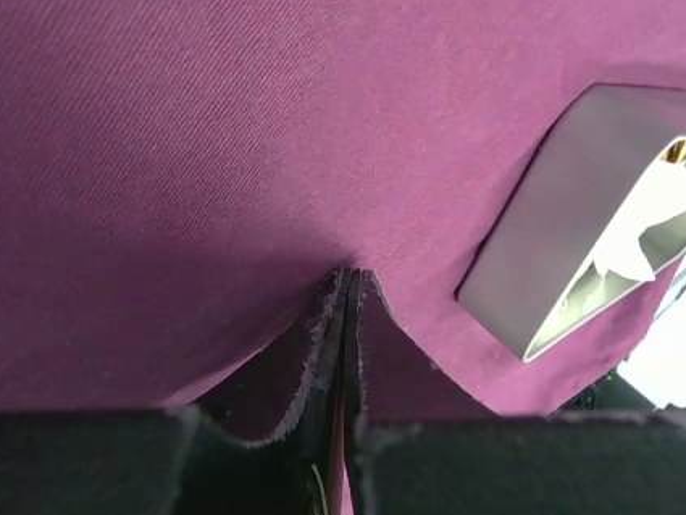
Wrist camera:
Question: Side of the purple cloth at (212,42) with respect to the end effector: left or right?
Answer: left

